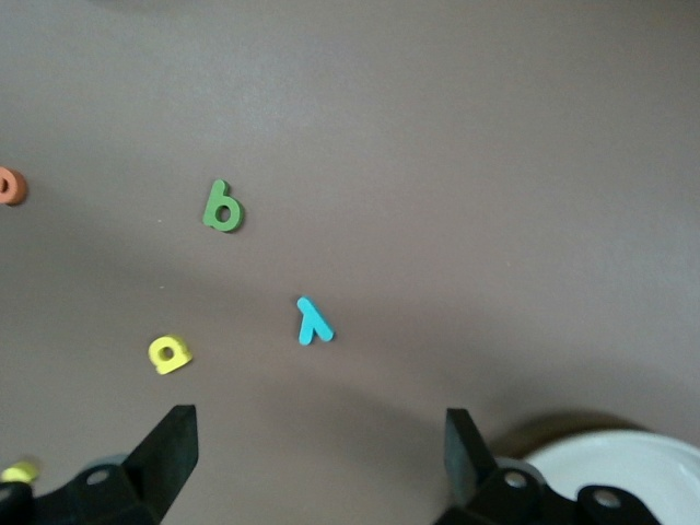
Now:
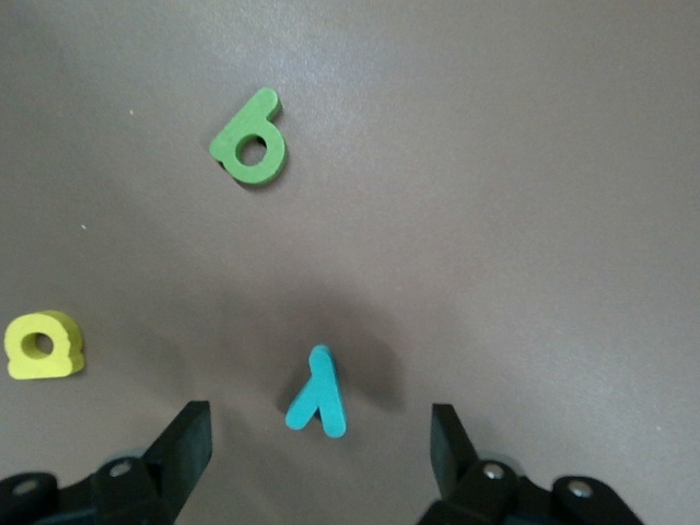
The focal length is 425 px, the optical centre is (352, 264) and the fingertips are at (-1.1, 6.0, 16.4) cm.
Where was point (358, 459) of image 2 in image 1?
[352, 351]
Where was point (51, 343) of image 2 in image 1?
[172, 350]
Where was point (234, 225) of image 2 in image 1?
[232, 254]
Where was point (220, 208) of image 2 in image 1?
[222, 248]
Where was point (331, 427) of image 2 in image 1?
[324, 335]
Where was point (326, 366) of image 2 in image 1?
[307, 305]
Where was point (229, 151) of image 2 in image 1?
[212, 218]
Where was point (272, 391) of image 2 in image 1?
[288, 330]
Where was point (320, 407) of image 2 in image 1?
[314, 327]
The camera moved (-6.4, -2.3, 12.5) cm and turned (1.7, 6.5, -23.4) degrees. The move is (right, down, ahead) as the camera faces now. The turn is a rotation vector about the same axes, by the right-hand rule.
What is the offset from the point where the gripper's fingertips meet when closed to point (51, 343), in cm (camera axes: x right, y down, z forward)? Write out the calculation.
Same point in image 1: (172, 350)
Lens distortion: small
Without the rotation = (172, 350) rotated by (-1.7, -6.5, 23.4) degrees = (89, 274)
Shift in y = 274 - 343 = -69 px
Pixels from centre = 274 - 264 = 10 px
Depth = (focal length * move down - pixels from centre * move ahead) / shift = (425 * (-2.3) - 10 * 12.5) / (-69) = (-977.5 - 125) / (-69) = -1102.5 / (-69) = 16.0 cm
Right of the camera = (x - centre x) * depth / focal length = (51 - 352) * 16.0 / 425 = -11.3 cm
Down from the camera = (y - centre y) * depth / focal length = (343 - 264) * 16.0 / 425 = 3.0 cm
From the fingertips = (right, down, depth) - fingertips = (-11.3, 3.0, 16.0) - (-1.1, 6.0, 16.4) = (-10.2, -3.0, -0.4) cm
Between the fingers? no
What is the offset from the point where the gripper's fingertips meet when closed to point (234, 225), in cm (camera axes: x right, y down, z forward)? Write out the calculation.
Same point in image 1: (232, 254)
Lens distortion: small
Without the rotation = (232, 254) rotated by (-1.7, -6.5, 23.4) degrees = (192, 208)
Shift in x = 192 - 234 = -42 px
Pixels from centre = 192 - 352 = -160 px
Depth = (focal length * move right - pixels from centre * move ahead) / shift = (425 * (-6.4) - (-160) * 12.5) / (-42) = (-2720 - (-2000)) / (-42) = -720 / (-42) = 17.1 cm
Right of the camera = (x - centre x) * depth / focal length = (234 - 352) * 17.1 / 425 = -4.7 cm
Down from the camera = (y - centre y) * depth / focal length = (225 - 264) * 17.1 / 425 = -1.6 cm
From the fingertips = (right, down, depth) - fingertips = (-4.7, -1.6, 17.1) - (-1.1, 6.0, 16.4) = (-3.6, -7.6, 0.7) cm
Between the fingers? no
